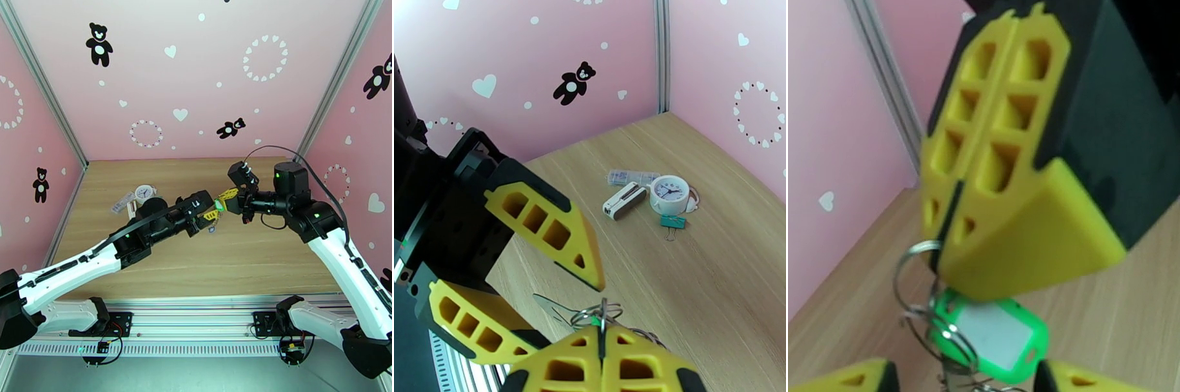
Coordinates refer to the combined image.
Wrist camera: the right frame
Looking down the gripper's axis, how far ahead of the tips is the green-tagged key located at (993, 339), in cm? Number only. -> 1.2
